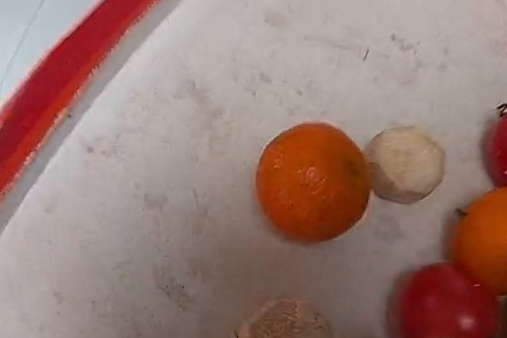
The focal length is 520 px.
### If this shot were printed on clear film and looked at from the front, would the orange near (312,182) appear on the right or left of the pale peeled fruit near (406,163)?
left

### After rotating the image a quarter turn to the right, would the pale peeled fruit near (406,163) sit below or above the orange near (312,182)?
below

